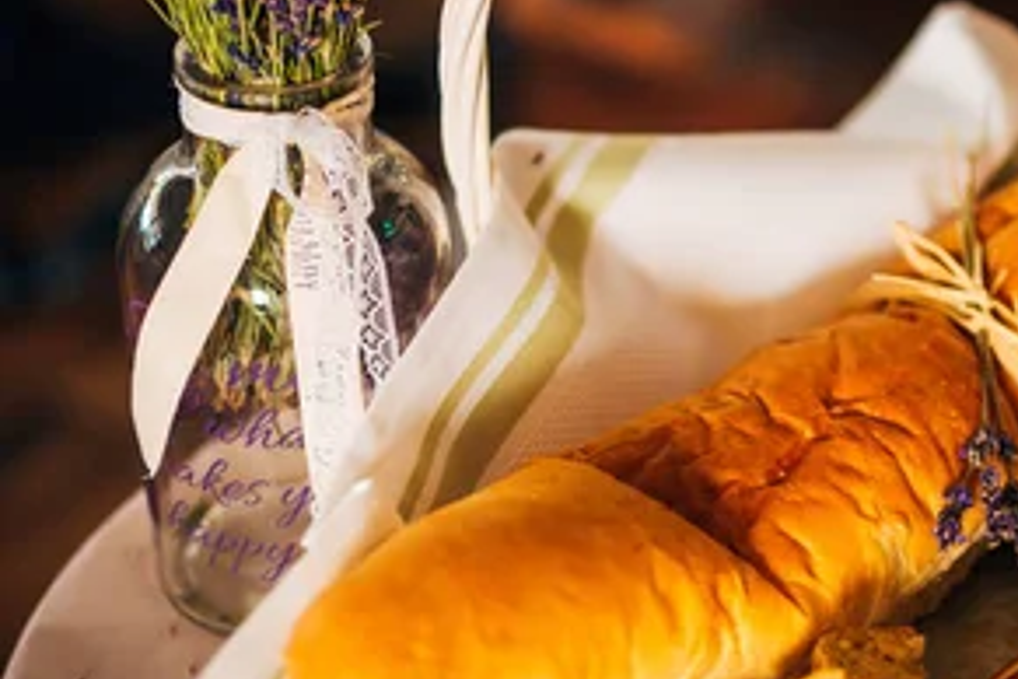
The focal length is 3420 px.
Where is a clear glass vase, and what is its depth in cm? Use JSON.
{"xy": [253, 355], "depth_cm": 85.7}
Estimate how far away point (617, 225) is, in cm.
92.8
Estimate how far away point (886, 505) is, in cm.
83.1
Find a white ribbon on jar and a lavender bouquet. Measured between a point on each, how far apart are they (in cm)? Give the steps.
White ribbon on jar: pixel (313, 278), depth ≈ 82.5 cm
Lavender bouquet: pixel (246, 57), depth ≈ 81.7 cm
Gap in the image plane ≈ 5.4 cm
Depth gap = 82.5 - 81.7 = 0.8 cm
Straight-line distance = √(gap in the image plane² + depth gap²) = √(5.4² + 0.8²) = 5.5 cm
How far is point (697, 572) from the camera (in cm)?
78.3
